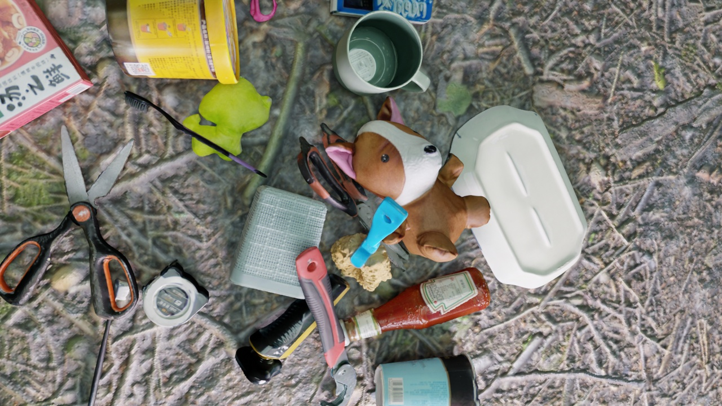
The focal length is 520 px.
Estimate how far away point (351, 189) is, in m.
0.639
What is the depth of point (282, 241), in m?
0.563
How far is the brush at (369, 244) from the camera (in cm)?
56.2
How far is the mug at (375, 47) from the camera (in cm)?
59.8
